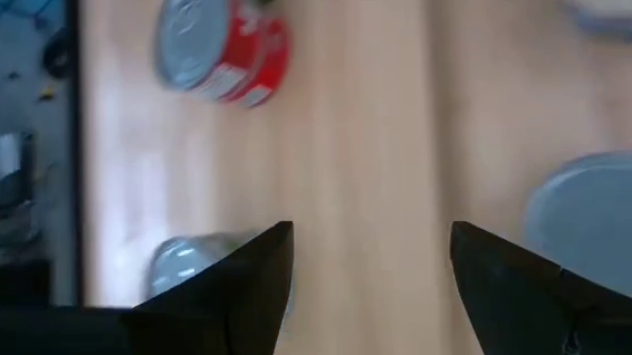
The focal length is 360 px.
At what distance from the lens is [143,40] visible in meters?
0.48

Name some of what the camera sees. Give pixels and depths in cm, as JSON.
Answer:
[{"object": "grey-topped tin", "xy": [607, 212], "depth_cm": 16.8}]

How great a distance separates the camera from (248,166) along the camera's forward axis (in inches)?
11.80

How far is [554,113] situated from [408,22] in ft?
0.35

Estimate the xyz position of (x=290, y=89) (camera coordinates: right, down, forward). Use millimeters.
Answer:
(-19, -67, 279)

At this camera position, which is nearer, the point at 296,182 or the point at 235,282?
the point at 235,282

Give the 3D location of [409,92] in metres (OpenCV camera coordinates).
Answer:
(0.059, -0.054, 0.226)

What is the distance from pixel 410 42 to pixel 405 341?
182 millimetres

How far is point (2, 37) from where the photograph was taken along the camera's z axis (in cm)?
341.3

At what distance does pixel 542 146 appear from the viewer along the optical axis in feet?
0.70

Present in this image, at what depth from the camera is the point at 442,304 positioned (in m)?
0.20

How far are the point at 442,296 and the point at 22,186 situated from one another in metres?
3.67

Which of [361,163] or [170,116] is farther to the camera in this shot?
[170,116]

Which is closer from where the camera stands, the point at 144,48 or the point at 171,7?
the point at 171,7

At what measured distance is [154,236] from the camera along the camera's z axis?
0.43 meters

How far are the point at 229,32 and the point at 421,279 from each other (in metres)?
0.19

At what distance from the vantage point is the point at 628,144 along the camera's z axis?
19.0cm

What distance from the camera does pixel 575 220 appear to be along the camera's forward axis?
0.577 feet
